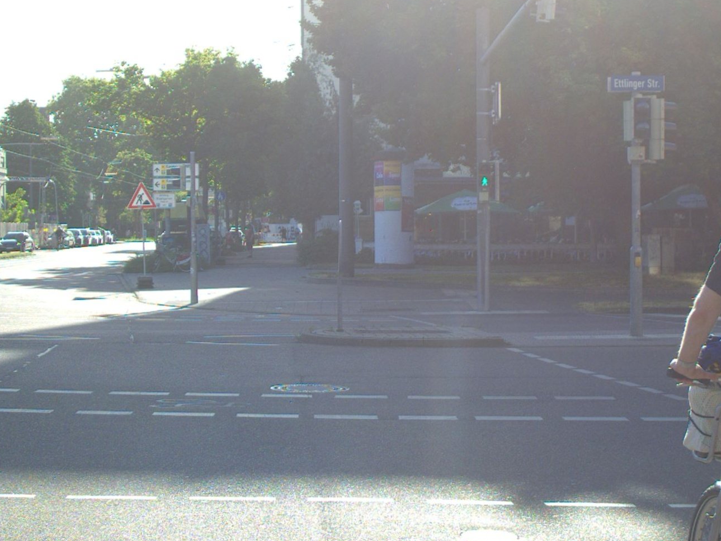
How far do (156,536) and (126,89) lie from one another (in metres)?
69.4

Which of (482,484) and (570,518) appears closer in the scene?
(570,518)

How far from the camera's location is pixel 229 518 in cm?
1051

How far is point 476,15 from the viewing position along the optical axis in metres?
44.3

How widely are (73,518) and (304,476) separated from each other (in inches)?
86.4

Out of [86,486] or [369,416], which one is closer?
[86,486]

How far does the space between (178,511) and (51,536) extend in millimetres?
1104

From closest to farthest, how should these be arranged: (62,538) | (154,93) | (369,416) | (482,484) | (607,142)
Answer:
(62,538) < (482,484) < (369,416) < (607,142) < (154,93)

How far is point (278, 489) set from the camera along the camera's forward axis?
11728mm

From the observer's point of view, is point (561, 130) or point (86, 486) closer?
point (86, 486)

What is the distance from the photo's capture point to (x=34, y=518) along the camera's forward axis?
10.4 m

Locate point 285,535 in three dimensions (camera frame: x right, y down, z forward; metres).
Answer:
(-0.39, 1.37, 9.97)

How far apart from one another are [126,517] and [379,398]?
24.8 feet

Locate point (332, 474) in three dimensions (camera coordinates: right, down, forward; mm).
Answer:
(-182, 1328, 12554)

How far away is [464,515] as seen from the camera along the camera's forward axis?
10.8 metres

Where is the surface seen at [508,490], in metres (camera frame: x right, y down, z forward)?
(0.92, 1.36, 11.97)

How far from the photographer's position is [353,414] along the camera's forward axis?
54.4 feet

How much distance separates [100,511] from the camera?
1071 centimetres

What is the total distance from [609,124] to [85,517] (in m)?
35.3

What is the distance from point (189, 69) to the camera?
7705 cm

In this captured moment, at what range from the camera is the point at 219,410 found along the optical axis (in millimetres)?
16674

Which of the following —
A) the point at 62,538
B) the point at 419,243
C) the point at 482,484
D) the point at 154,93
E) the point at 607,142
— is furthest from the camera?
the point at 154,93

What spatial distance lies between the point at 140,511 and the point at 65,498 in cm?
63
